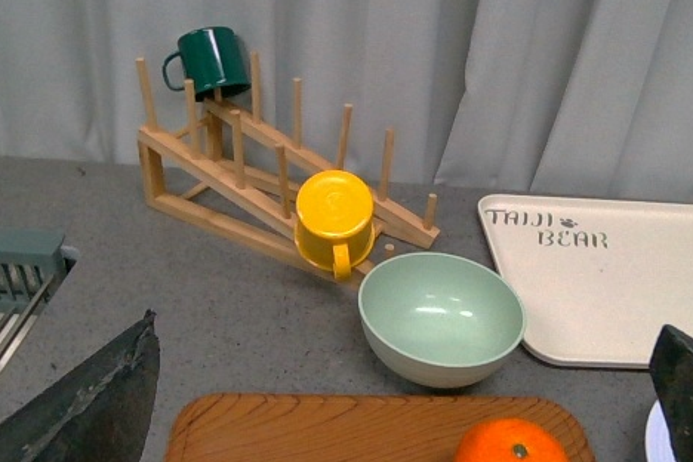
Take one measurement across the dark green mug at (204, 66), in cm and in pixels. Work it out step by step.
Real size ≈ 7.4 cm
Edges: (200, 30), (209, 97)
Apparent size = √((209 − 200)² + (97 − 30)²) = 68 px
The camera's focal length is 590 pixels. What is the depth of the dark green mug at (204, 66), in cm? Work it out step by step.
Distance = focal length × real size ÷ apparent size = 590 × 7.4 ÷ 68 = 64.2 cm
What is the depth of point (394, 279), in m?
0.525
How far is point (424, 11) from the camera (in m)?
0.643
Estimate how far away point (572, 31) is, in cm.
67.5
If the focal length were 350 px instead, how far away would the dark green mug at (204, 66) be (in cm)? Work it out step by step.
Distance = focal length × real size ÷ apparent size = 350 × 7.4 ÷ 68 = 38.1 cm
